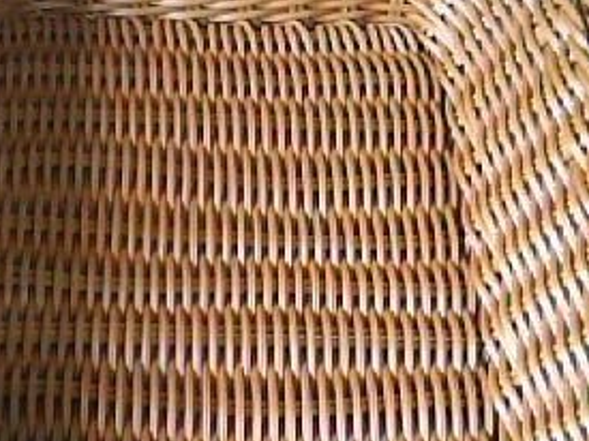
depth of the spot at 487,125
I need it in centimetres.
~37.1 centimetres
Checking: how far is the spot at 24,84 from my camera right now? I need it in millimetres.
~376 millimetres
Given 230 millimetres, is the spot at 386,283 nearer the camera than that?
No
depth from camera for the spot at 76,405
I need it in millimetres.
~310 millimetres
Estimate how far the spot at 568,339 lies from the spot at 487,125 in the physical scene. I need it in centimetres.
~9.0 centimetres
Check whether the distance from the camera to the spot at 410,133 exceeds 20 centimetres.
Yes
